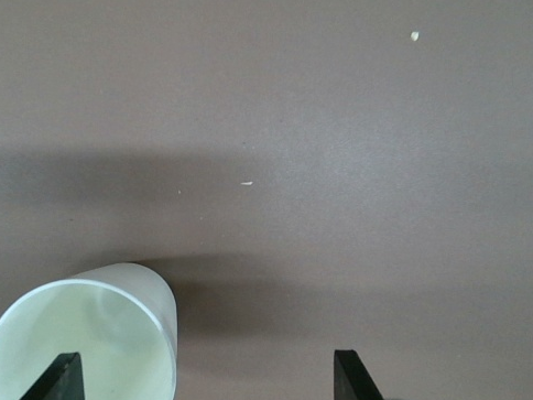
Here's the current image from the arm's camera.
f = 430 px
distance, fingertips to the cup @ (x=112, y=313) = 10.5 centimetres
